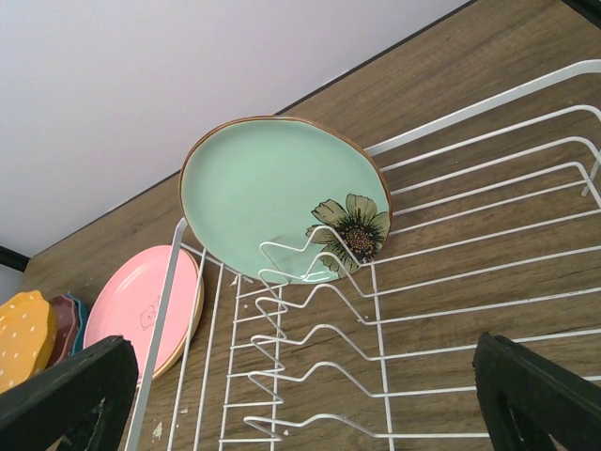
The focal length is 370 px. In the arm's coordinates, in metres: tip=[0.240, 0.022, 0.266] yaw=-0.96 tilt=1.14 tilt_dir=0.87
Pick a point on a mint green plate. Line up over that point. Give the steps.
Mint green plate: at (268, 178)
Spot straight below the gripper: (469, 444)
Gap right in the image ~ -0.098 m
Gap up in the image ~ 0.202 m
Image right, in the arm's axes = (cos(yaw), sin(yaw)) = (cos(-0.96), sin(-0.96)) = (0.574, -0.819)
Image up, in the arm's axes = (-sin(yaw), cos(yaw)) = (0.819, 0.574)
Move = gap right * image right + gap up * image up = -0.098 * (0.574, -0.819) + 0.202 * (0.819, 0.574) = (0.109, 0.196) m
Goal = tip + move = (0.240, 0.022) + (0.109, 0.196) = (0.349, 0.218) m
Distance to move = sqrt(0.109**2 + 0.196**2) = 0.224 m
Lined up before moving (within 0.02 m)? 0.224 >= 0.02, so no
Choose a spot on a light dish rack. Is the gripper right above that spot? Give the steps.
Light dish rack: at (585, 66)
Spot straight below the gripper: (469, 444)
Gap right in the image ~ 0.154 m
Gap up in the image ~ 0.220 m
Image right, in the arm's axes = (cos(yaw), sin(yaw)) = (cos(-0.96), sin(-0.96)) = (0.574, -0.819)
Image up, in the arm's axes = (-sin(yaw), cos(yaw)) = (0.819, 0.574)
Move = gap right * image right + gap up * image up = 0.154 * (0.574, -0.819) + 0.220 * (0.819, 0.574) = (0.269, 0.000) m
Goal = tip + move = (0.240, 0.022) + (0.269, 0.000) = (0.509, 0.022) m
Distance to move = sqrt(0.269**2 + 0.000**2) = 0.269 m
Lined up (within 0.02 m)? 0.269 >= 0.02, so no
